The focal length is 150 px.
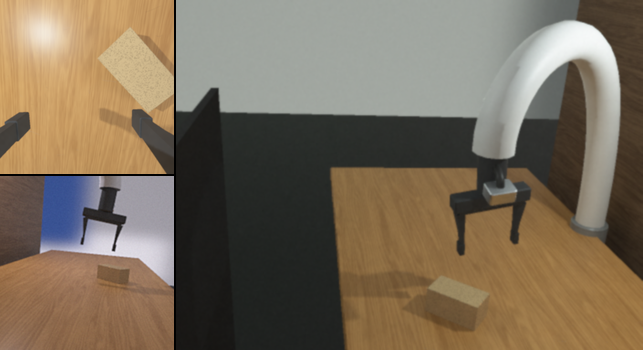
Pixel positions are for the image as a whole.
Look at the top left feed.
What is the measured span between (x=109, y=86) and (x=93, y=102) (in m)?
0.040

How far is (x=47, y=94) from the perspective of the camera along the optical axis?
0.257 meters

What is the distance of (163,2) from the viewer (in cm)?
20.1

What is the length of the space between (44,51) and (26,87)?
0.240ft

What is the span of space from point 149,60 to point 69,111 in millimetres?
157

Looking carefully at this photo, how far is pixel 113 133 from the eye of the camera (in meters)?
0.257

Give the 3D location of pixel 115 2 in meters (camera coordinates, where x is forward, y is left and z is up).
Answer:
(0.209, -0.041, 0.122)

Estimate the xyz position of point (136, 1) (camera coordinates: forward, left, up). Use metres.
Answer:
(0.205, -0.070, 0.122)

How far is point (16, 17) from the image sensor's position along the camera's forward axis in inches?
9.22

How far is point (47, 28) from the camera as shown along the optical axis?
0.231 metres

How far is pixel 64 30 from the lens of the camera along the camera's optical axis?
22.8cm

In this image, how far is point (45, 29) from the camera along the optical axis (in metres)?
0.232

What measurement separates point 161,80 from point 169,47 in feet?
0.223

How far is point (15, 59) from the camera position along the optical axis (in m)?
0.251

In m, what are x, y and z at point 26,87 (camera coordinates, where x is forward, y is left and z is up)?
(0.260, 0.106, -0.001)

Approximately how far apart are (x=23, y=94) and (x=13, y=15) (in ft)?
0.426

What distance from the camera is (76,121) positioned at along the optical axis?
10.31 inches
